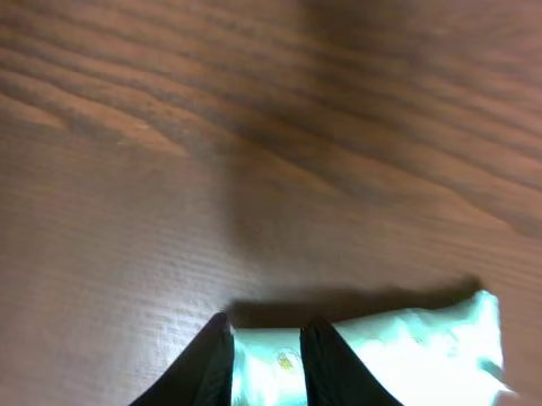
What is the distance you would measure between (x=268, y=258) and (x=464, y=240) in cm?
9.5

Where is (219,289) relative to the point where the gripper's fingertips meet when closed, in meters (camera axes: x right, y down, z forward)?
(-0.022, 0.007, 0.079)

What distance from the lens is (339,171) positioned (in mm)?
175

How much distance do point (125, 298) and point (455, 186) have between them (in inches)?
6.57

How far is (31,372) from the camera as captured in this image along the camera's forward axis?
174 millimetres

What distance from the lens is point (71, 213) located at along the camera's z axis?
173 millimetres

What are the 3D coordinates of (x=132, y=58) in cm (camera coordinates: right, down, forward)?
(-6.6, -6.9, 17.2)

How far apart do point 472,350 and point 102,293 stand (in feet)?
0.562

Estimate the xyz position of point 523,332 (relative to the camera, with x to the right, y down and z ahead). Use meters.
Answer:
(0.122, 0.063, 0.178)

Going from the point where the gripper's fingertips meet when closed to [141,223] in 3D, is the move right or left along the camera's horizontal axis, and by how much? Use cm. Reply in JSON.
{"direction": "left", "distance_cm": 5.9}

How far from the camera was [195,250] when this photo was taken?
6.85 inches

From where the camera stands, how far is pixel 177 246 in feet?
0.570

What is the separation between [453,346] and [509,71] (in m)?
0.131

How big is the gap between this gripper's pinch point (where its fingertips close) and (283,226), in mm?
83

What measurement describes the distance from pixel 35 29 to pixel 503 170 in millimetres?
233

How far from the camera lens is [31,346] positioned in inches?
6.86

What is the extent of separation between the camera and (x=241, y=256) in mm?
175

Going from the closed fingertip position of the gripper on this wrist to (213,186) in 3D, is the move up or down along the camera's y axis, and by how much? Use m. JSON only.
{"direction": "up", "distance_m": 0.042}

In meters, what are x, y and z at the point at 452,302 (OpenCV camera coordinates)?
(0.087, 0.048, 0.177)

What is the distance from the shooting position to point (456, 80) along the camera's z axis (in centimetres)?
17.5

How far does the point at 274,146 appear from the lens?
174mm

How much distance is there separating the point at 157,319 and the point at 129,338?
0.017 metres
